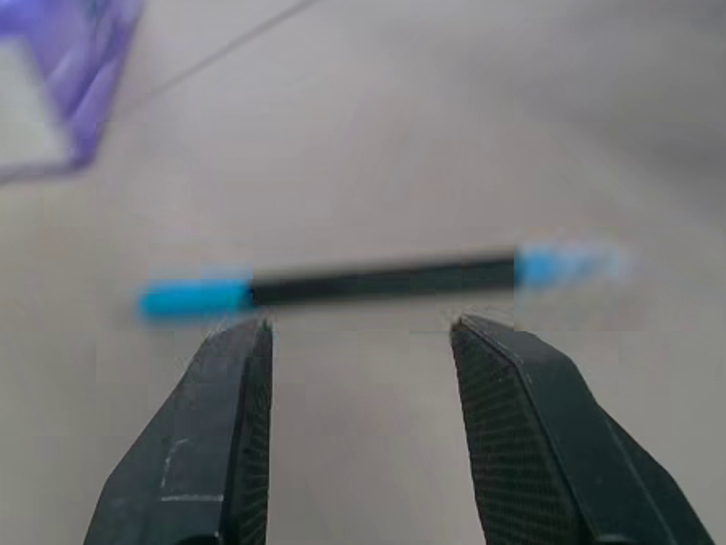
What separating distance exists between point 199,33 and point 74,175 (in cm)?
9.1

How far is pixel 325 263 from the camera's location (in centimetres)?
19.5

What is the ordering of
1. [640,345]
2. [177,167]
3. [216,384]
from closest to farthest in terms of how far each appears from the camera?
[216,384] < [640,345] < [177,167]

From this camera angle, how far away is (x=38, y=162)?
0.709 ft

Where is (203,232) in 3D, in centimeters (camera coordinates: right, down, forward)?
(-5.1, -1.3, 20.3)

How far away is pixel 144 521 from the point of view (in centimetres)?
5.8

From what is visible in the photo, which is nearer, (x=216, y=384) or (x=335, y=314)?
(x=216, y=384)

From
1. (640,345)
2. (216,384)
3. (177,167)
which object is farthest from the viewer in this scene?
(177,167)

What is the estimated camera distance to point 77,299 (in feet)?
0.61

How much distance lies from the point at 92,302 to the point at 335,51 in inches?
5.63

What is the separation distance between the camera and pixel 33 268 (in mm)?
195

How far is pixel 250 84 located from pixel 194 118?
2.8 centimetres

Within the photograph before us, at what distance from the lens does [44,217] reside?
0.21m

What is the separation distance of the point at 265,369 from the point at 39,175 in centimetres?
17.5

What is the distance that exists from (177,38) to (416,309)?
0.550 ft

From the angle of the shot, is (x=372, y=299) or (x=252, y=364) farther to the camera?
(x=372, y=299)

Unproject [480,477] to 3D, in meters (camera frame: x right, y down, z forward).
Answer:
(0.016, 0.028, 0.088)

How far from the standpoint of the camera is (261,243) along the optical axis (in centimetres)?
20.0

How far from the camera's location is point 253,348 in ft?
0.27

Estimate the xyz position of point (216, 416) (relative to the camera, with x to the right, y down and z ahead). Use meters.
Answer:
(-0.016, 0.016, 0.068)

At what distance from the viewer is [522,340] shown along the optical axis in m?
0.09

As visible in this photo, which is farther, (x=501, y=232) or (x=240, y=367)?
(x=501, y=232)

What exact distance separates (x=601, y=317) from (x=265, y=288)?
94 mm
